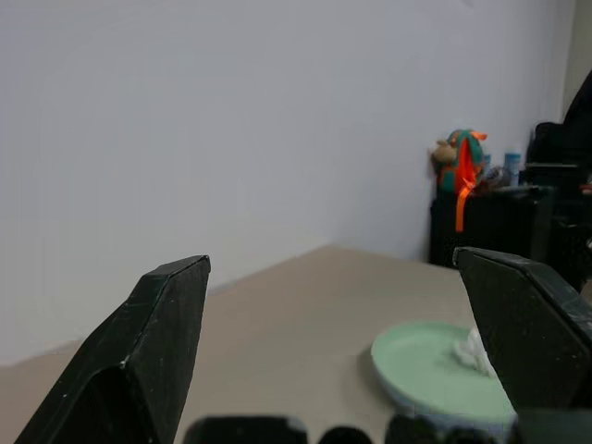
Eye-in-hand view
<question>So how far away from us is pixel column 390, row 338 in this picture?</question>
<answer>Approximately 0.487 meters.</answer>
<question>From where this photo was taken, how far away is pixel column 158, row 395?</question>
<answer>Around 0.068 meters.</answer>
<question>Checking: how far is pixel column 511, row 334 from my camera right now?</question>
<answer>It's 0.080 meters away.</answer>
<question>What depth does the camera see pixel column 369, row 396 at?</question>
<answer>Depth: 0.402 meters.</answer>
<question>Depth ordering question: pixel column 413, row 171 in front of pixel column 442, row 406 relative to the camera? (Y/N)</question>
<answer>N</answer>
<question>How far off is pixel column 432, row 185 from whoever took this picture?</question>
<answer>It's 1.188 meters away.</answer>
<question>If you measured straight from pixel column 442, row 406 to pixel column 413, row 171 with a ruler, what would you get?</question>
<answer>Around 0.843 meters, point to point.</answer>
